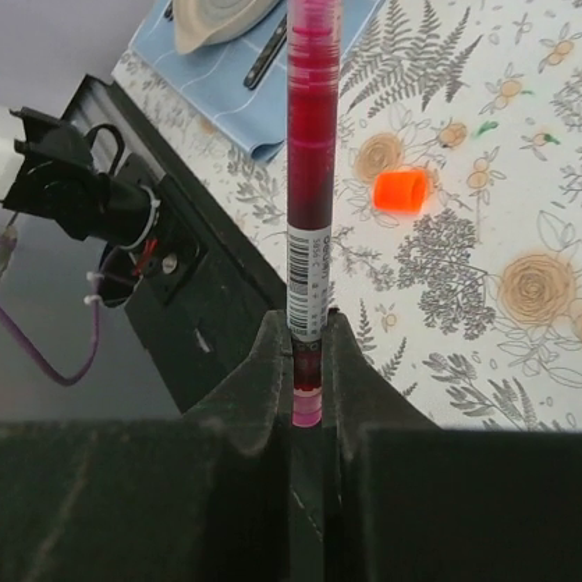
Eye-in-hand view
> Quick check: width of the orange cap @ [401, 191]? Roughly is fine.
around 3 centimeters
